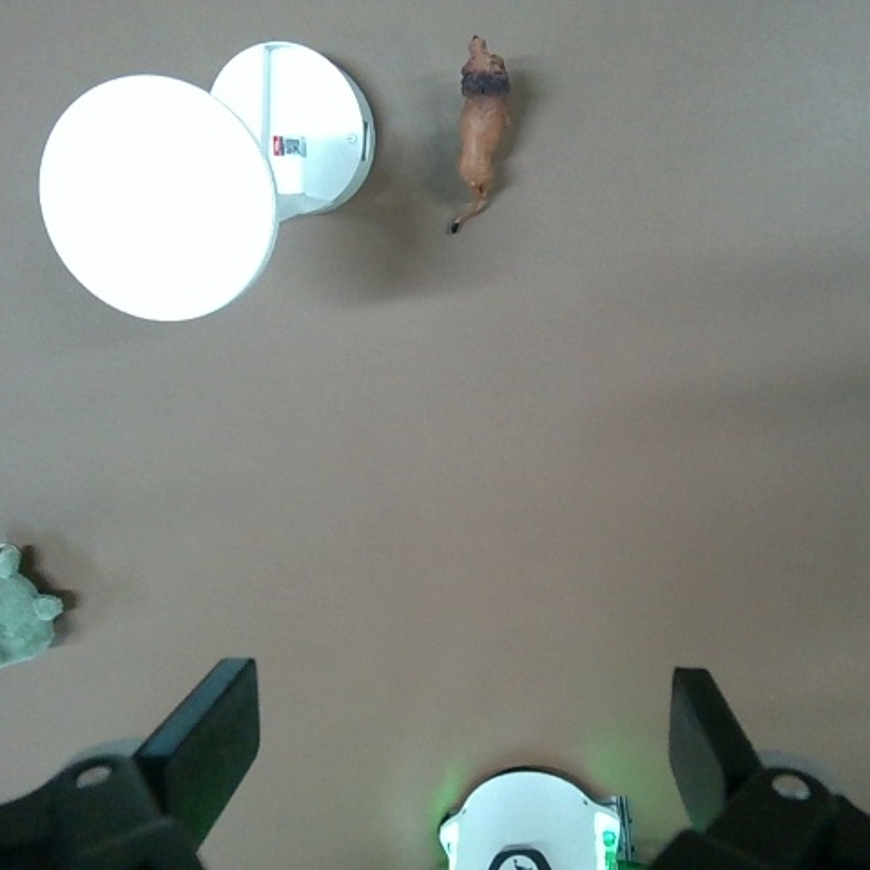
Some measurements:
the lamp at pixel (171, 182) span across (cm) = 10.3
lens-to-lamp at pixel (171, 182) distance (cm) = 34.7
